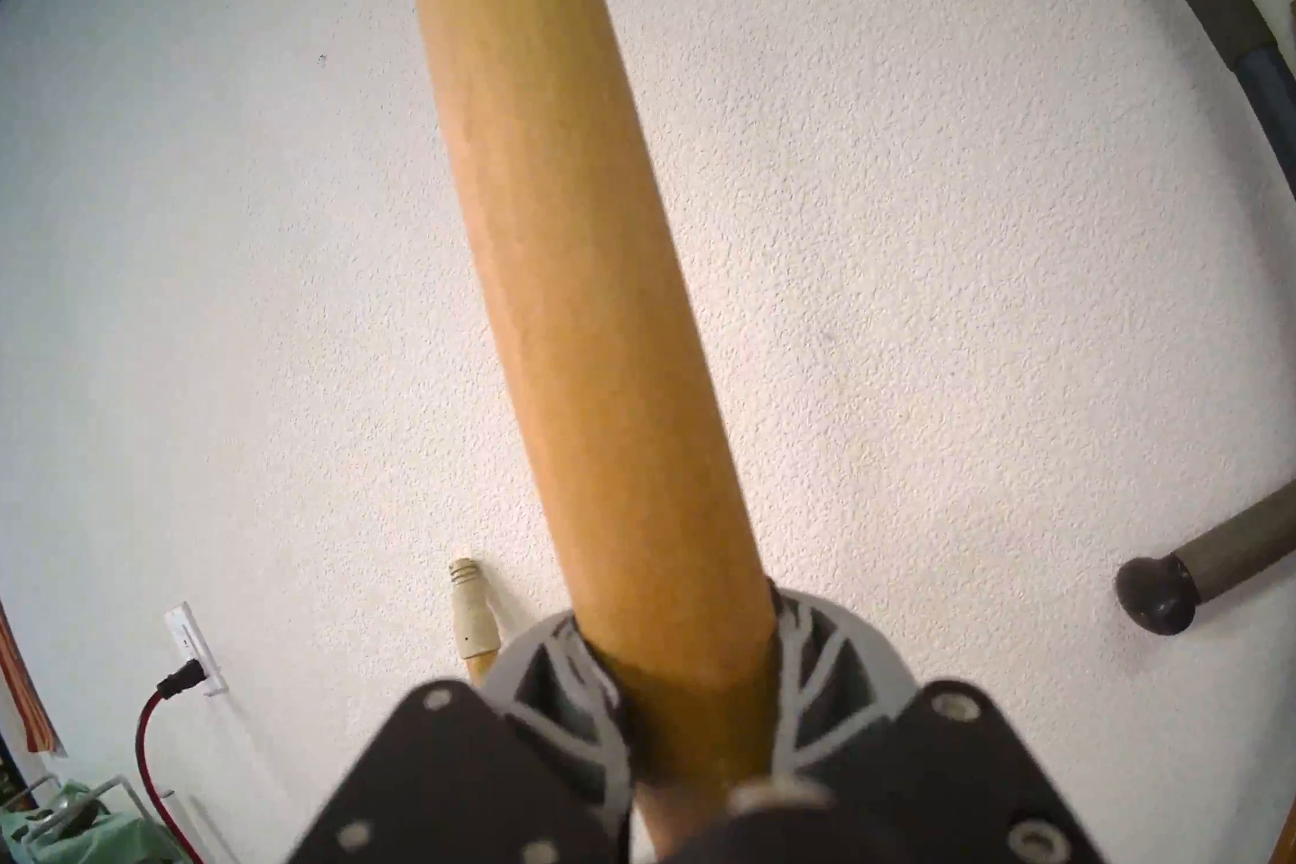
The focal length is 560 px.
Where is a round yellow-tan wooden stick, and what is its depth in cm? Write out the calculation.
Position in the image: (558, 195)
Opposite edges: (504, 368), (692, 315)
Span in pixels = √((692 - 504)² + (368 - 315)²) = 195 px
Real span ≈ 3.1 cm
Depth = focal length × real span / span in pixels = 560 × 3.1 / 195 = 8.9 cm
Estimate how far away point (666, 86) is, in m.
0.332
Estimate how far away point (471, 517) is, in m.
0.423
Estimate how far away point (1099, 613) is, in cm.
31.6
